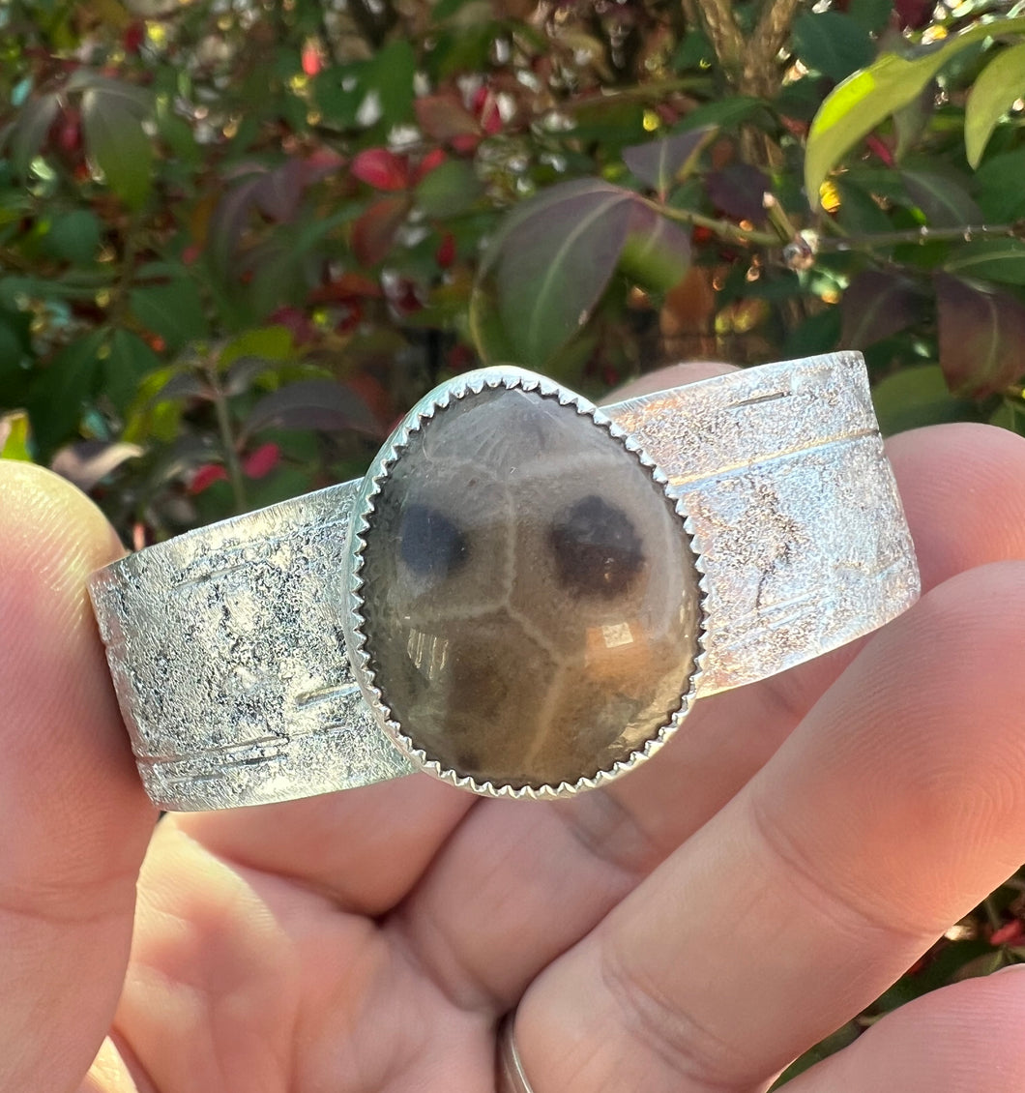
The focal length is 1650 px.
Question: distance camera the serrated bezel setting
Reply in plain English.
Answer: The serrated bezel setting sits 11.8 centimeters from the camera.

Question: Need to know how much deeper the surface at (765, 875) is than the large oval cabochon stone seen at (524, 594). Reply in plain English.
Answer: From the camera, the surface at (765, 875) is more distant than the large oval cabochon stone seen at (524, 594) by 2.6 centimeters.

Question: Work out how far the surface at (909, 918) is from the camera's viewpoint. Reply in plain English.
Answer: Looking through the camera, the surface at (909, 918) is about 13.1 centimeters away.

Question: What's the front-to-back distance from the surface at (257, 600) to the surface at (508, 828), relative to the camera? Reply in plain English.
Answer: Seen from the camera, the surface at (508, 828) lies further off than the surface at (257, 600) by about 3.7 centimeters.

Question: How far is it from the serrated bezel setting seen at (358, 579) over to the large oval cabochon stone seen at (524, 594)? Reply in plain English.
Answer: From the serrated bezel setting seen at (358, 579) to the large oval cabochon stone seen at (524, 594) it is 1.3 centimeters.

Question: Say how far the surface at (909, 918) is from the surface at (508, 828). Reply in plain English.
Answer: Measured point to point, the surface at (909, 918) and the surface at (508, 828) are 4.6 centimeters apart.

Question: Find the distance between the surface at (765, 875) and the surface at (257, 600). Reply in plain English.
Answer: The actual distance between the surface at (765, 875) and the surface at (257, 600) is close to 4.8 centimeters.

